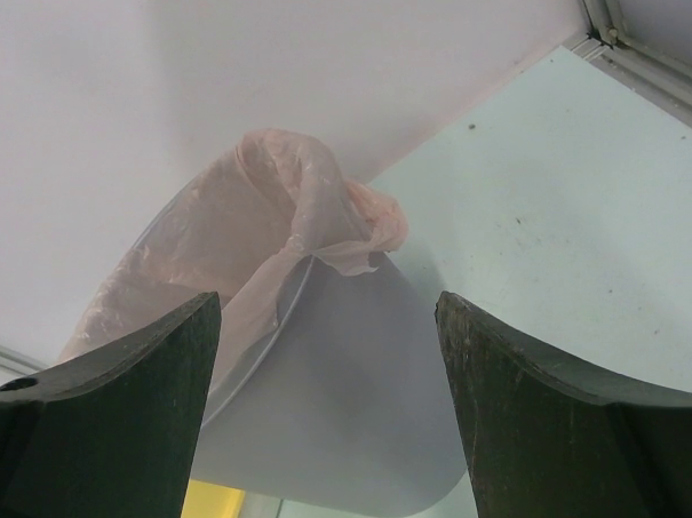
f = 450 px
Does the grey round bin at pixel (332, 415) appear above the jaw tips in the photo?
no
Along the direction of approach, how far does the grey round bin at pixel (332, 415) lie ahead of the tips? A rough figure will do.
0.01 meters
